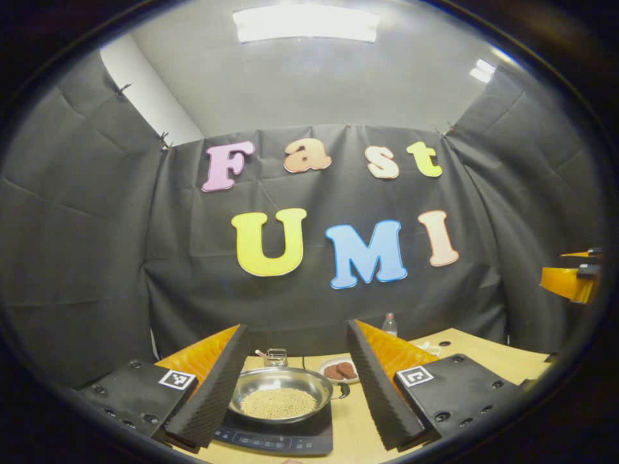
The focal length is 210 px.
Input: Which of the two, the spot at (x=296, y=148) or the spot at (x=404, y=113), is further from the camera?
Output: the spot at (x=404, y=113)
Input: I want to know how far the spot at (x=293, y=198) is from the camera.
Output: approximately 1.020 m
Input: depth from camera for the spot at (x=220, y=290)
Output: approximately 0.850 m
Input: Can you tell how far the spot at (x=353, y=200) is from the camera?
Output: approximately 1.019 m
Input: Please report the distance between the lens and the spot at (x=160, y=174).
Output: approximately 1.014 m
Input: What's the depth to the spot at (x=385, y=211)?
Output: approximately 0.997 m
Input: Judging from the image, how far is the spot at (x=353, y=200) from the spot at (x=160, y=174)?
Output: approximately 1.184 m
